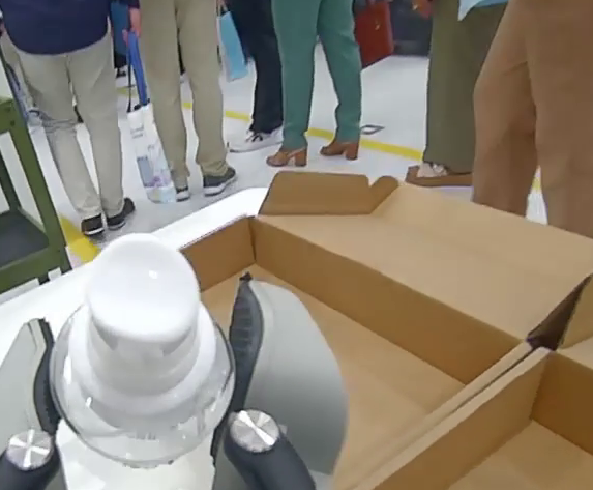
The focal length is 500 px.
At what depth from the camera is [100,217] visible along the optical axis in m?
2.056

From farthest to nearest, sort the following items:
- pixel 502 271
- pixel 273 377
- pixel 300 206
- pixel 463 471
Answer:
pixel 300 206, pixel 502 271, pixel 463 471, pixel 273 377

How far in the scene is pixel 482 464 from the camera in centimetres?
37.4

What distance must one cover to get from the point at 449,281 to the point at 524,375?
0.419 feet

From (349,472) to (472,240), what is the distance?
358mm

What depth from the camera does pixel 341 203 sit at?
0.678 metres

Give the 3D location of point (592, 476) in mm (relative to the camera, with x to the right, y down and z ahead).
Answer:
(200, 156, 364)

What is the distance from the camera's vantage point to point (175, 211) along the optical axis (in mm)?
2211

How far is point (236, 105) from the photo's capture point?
139.60 inches

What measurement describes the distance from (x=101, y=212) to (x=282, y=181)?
167.5 cm

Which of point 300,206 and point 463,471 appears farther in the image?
point 300,206

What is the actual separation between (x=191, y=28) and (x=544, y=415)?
1934mm

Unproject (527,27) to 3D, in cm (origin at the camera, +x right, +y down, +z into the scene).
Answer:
(44.2, -42.4, 115.6)

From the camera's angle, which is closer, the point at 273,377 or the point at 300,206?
the point at 273,377

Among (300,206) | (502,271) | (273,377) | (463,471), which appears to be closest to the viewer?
(273,377)

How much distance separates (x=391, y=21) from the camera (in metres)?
4.078

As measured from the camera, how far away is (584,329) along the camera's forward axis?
40.0 cm

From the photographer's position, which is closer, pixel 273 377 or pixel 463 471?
pixel 273 377

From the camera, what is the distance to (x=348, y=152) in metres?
2.510

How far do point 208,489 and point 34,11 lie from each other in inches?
67.05

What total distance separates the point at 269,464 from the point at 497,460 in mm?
351

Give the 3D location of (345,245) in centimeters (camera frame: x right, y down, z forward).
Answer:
(4.5, 0.0, 54.0)

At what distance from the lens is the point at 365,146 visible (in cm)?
264.7
